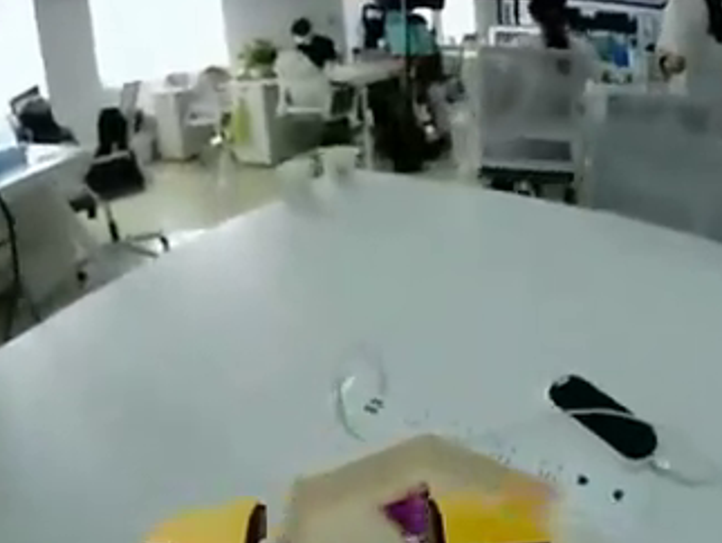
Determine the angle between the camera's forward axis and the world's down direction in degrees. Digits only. 61
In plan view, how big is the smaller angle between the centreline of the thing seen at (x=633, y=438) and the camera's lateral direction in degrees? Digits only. 62
